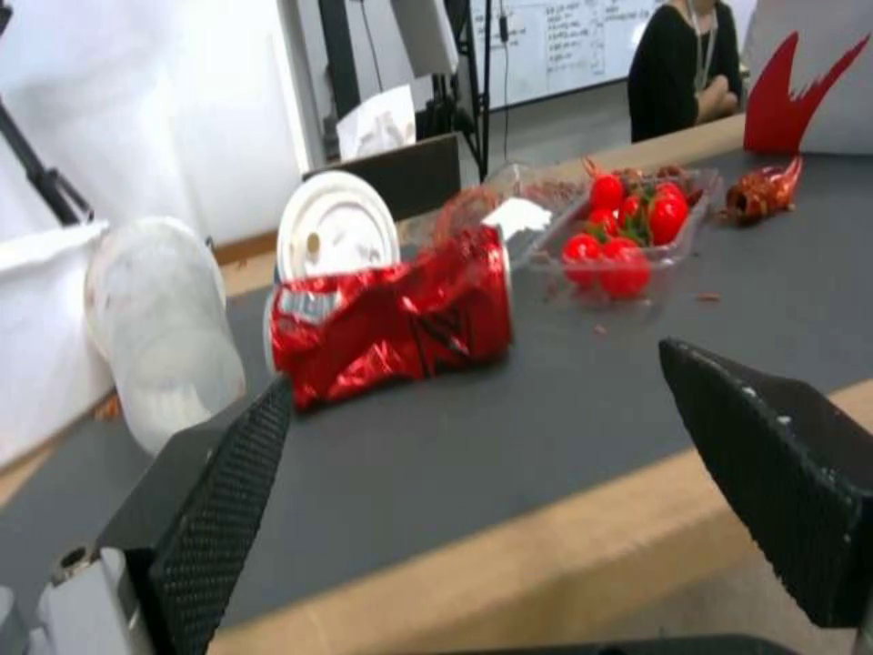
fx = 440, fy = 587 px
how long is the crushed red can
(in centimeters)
12.6
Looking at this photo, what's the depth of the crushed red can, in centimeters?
24.3
